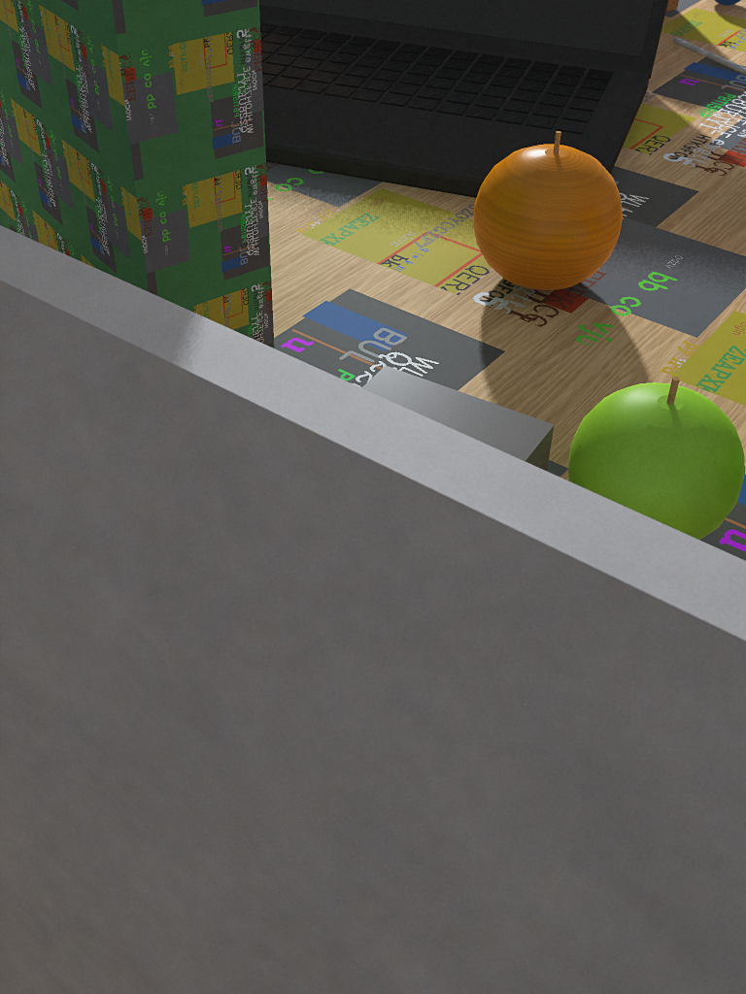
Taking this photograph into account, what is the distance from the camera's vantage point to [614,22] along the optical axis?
2.490 ft

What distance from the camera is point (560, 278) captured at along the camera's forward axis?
0.528 metres

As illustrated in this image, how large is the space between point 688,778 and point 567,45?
2.159 ft

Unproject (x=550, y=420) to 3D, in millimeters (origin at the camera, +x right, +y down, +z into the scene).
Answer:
(76, -33, 472)

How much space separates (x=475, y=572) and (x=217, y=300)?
9.50 inches

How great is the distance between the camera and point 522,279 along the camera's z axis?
0.533 m

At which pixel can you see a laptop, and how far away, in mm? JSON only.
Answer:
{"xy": [450, 83], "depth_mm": 731}

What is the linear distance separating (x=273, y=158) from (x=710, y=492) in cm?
38.6

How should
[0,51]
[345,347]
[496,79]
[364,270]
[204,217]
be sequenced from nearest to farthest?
[204,217]
[0,51]
[345,347]
[364,270]
[496,79]

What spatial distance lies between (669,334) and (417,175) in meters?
0.191

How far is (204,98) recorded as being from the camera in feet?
1.279

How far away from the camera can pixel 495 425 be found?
0.406m

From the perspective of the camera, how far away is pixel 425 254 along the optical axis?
1.905 ft

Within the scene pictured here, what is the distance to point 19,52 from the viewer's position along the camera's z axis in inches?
17.10

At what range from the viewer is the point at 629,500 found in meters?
0.380

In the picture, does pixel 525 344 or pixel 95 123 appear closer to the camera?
pixel 95 123

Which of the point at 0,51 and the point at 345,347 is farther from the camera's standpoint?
the point at 345,347

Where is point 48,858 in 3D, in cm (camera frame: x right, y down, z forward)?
(-16.2, 18.1, 55.2)
